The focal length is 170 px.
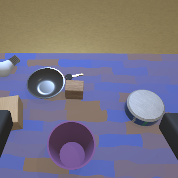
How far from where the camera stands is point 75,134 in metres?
0.365

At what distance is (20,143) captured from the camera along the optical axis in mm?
384

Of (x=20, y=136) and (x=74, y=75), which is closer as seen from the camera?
(x=20, y=136)

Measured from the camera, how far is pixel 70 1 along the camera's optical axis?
205.0 centimetres

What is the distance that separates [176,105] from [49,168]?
1.126 ft

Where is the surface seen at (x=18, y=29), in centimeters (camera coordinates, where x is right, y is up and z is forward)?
(-73.4, 61.8, 173.7)

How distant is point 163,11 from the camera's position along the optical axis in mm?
1987

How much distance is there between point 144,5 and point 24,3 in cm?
137.7

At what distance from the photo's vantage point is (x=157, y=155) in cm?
39.5

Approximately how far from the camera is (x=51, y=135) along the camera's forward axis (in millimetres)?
317

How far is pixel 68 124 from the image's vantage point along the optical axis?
336 mm

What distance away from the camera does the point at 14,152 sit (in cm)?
37.3

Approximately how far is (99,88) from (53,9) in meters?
1.772

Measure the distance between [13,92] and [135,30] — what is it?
5.268 ft

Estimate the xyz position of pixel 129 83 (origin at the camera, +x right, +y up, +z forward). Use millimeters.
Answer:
(109, 14, 496)
